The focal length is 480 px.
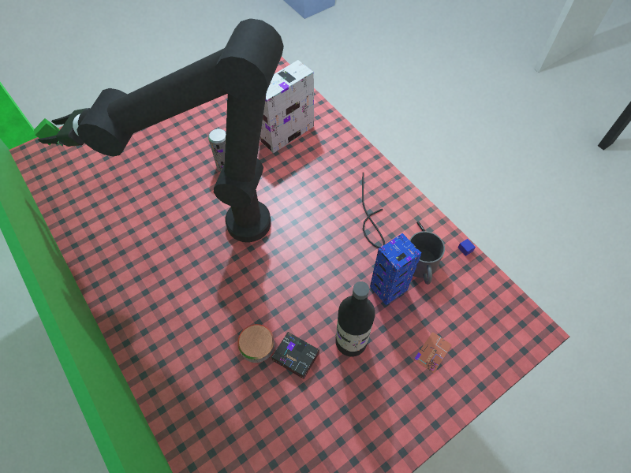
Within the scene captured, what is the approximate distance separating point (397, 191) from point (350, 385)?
569 mm

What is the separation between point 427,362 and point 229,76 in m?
0.76

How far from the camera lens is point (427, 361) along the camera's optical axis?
44.02 inches

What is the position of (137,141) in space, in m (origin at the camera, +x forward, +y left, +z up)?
(1.472, 0.549, 0.294)

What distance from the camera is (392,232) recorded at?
4.265 ft

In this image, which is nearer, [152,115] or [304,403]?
[152,115]

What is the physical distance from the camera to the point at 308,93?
1.37 meters

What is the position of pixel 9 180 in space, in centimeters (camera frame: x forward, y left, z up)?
(117.2, 75.3, 13.7)

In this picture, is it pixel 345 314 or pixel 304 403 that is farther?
pixel 304 403

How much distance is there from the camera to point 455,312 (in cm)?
118.1

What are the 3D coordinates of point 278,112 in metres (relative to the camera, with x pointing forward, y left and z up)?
(1.331, 0.102, 0.347)

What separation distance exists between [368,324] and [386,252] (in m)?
0.17

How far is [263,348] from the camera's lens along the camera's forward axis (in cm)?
110.0

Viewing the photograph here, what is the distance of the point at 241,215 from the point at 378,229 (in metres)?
0.37

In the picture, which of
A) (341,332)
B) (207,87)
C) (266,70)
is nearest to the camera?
(266,70)

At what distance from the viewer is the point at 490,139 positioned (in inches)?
100.89

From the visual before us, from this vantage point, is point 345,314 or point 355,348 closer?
point 345,314

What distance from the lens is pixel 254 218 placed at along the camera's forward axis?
49.04 inches

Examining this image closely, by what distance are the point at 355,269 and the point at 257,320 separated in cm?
28.4

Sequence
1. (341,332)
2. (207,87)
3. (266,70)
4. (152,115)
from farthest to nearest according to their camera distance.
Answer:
1. (341,332)
2. (152,115)
3. (207,87)
4. (266,70)

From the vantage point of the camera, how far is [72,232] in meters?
1.30

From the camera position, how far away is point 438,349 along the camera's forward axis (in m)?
1.13

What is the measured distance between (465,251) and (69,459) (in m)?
1.61
